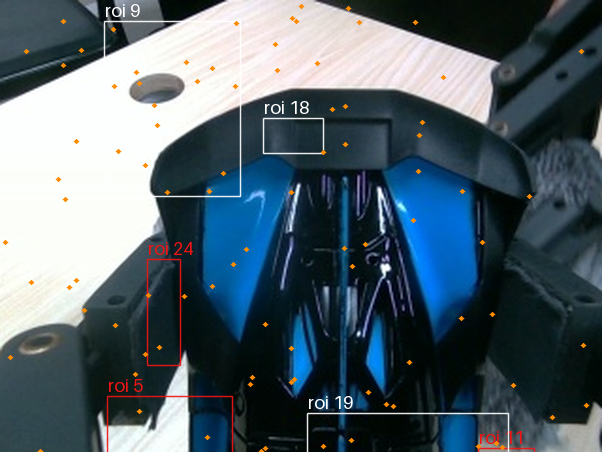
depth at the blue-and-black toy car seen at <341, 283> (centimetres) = 7.4
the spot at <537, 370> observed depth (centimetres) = 6.7
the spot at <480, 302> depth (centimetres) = 7.4
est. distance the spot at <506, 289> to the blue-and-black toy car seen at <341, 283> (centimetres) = 3.1
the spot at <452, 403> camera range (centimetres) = 7.4
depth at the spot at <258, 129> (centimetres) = 7.3
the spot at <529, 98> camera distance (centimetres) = 12.7
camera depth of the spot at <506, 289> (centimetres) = 7.6
